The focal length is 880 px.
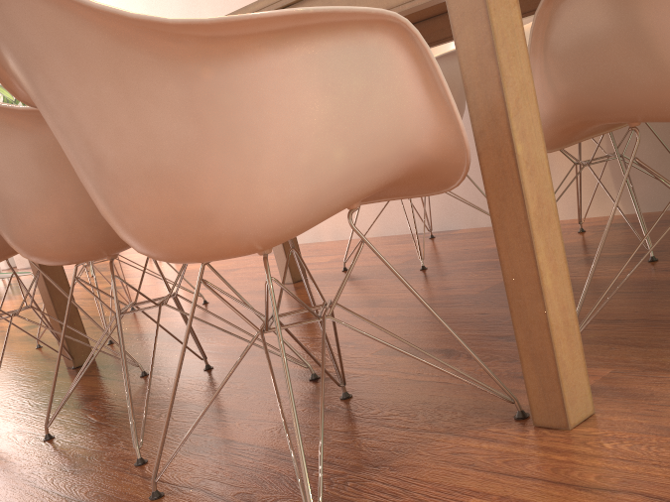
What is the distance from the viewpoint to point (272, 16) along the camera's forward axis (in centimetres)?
110

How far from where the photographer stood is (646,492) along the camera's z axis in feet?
3.72

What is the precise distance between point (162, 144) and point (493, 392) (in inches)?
27.5

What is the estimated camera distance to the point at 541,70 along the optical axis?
1590mm

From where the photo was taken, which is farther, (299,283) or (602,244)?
(299,283)

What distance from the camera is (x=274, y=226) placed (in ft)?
4.20

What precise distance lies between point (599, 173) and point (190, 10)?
8.46 feet

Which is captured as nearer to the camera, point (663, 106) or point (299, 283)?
point (663, 106)

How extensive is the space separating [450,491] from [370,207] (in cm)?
300

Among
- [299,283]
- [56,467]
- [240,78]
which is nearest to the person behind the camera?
[240,78]

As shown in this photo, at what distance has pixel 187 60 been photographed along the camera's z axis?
3.80ft

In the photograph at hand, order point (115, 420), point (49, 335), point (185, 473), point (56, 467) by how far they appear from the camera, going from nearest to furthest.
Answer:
point (185, 473)
point (56, 467)
point (115, 420)
point (49, 335)

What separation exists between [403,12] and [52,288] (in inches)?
73.0

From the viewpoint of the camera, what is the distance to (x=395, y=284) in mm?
2995

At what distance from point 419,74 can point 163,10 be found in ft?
13.2

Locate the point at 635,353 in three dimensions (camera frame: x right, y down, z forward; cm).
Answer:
(59, 20, 169)

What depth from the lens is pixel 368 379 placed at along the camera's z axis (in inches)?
77.8

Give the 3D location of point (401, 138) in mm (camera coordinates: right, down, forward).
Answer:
(101, -168, 1353)

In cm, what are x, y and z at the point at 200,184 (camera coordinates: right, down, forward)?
(-18, -9, 122)

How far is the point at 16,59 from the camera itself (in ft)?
4.25

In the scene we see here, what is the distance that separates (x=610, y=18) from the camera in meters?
1.48

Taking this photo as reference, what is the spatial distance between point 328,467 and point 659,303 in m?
0.94

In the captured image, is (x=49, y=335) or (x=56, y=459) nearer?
(x=56, y=459)
